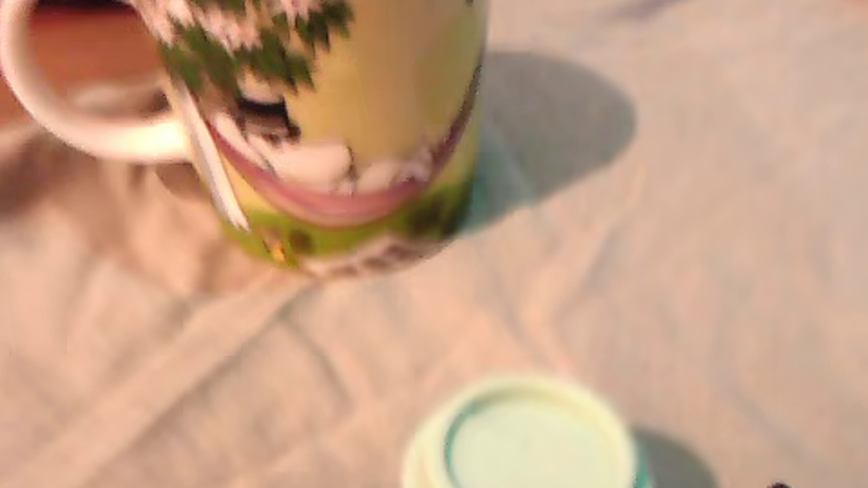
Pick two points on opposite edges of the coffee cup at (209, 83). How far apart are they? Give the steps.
Actual span ≈ 10.4 cm
Edges: (8, 83), (479, 83)
Span in pixels = 479 - 8 = 471 px
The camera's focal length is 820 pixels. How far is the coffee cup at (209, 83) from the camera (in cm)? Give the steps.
Distance from the camera = focal length * actual span / span in pixels = 820 * 10.4 / 471 = 18.1 cm
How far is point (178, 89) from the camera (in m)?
0.179
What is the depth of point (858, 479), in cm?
17.0
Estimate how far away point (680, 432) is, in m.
0.175
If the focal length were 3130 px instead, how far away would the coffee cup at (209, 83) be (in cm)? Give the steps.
Distance from the camera = focal length * actual span / span in pixels = 3130 * 10.4 / 471 = 69.1 cm
